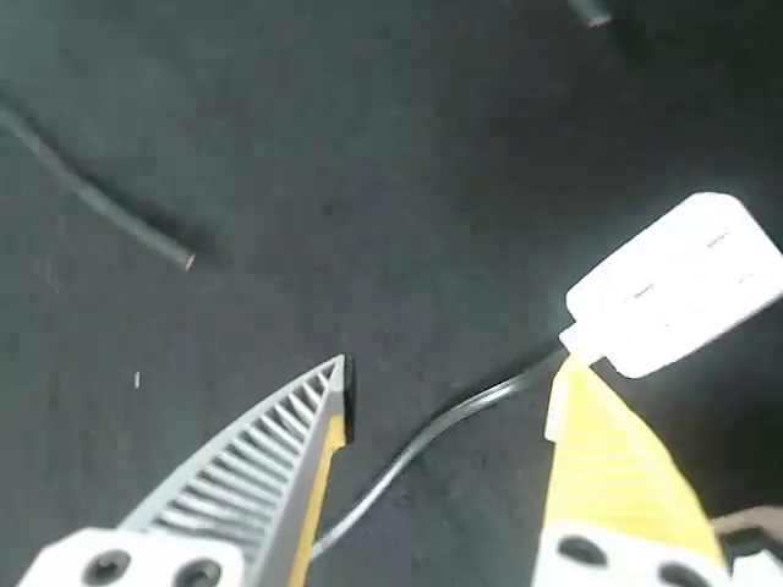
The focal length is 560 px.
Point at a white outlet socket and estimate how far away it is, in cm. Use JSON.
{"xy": [679, 300], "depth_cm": 16.4}
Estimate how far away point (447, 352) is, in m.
0.19
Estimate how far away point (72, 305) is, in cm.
21.9
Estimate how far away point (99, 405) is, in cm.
22.5
